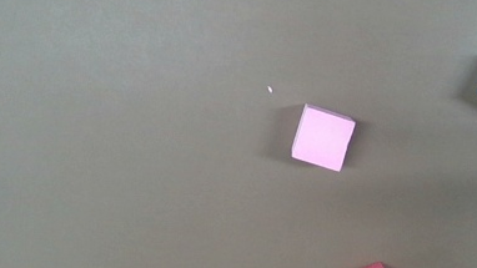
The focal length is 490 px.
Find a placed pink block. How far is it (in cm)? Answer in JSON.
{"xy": [325, 132], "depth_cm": 56.9}
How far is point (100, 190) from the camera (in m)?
0.64
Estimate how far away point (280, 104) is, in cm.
62.3
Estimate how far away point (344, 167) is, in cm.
63.3
